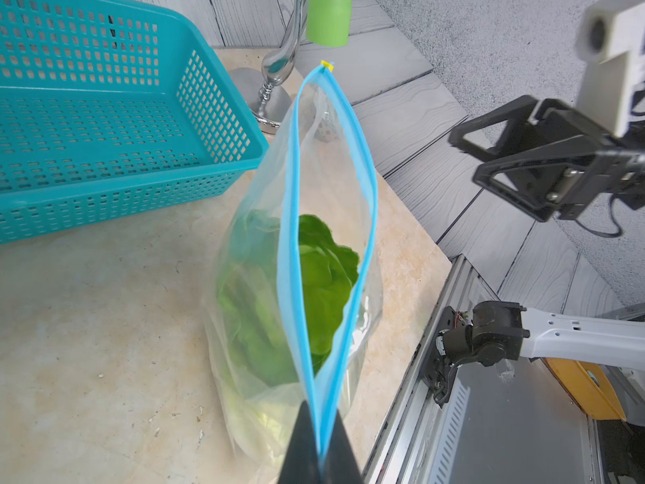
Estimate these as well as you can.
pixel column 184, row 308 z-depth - 31.5 centimetres
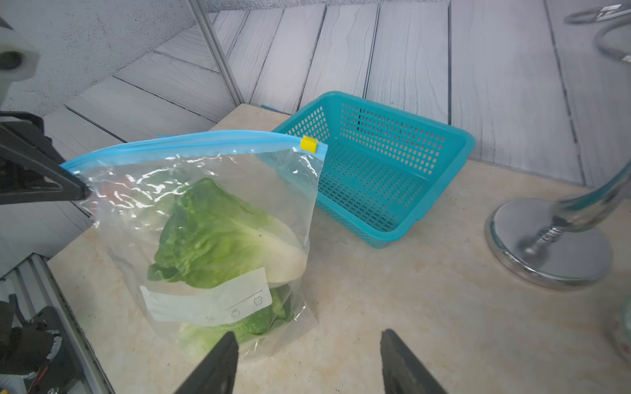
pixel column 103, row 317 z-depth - 42.1 centimetres
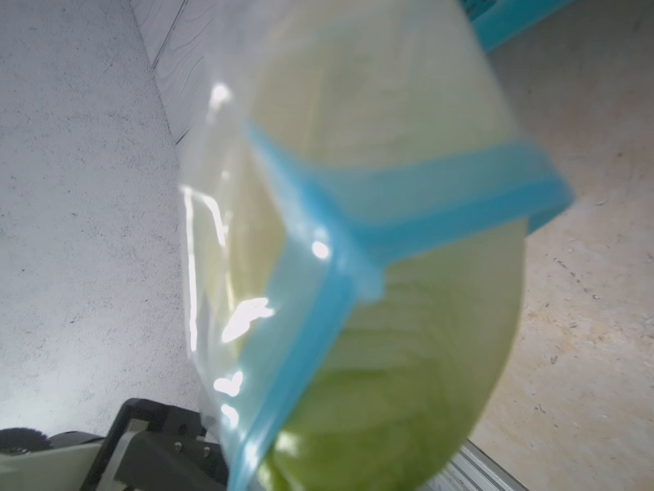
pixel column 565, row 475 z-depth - 21.8 centimetres
